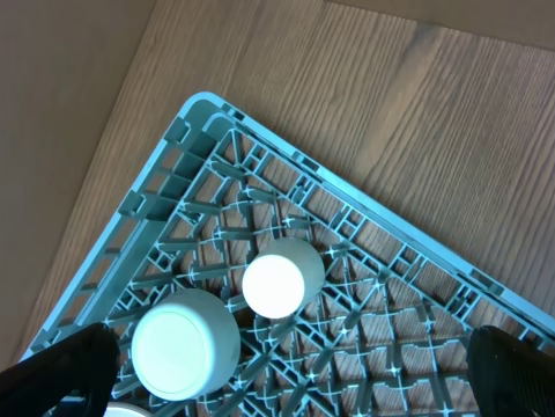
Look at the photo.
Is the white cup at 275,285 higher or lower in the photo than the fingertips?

Higher.

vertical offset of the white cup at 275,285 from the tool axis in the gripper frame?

Down 12.9 centimeters.

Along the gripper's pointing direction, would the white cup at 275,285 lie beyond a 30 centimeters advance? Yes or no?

No.

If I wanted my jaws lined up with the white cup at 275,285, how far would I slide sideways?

Left 1.5 centimeters.

